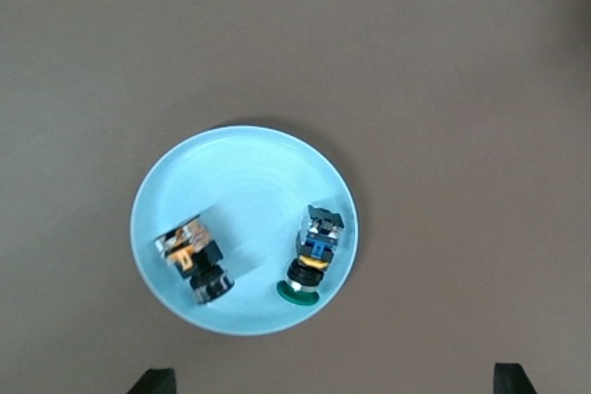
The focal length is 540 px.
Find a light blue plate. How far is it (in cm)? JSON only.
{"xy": [251, 179], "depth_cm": 45.5}
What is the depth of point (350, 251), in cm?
46.3
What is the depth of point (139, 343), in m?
0.48
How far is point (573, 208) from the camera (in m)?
0.50
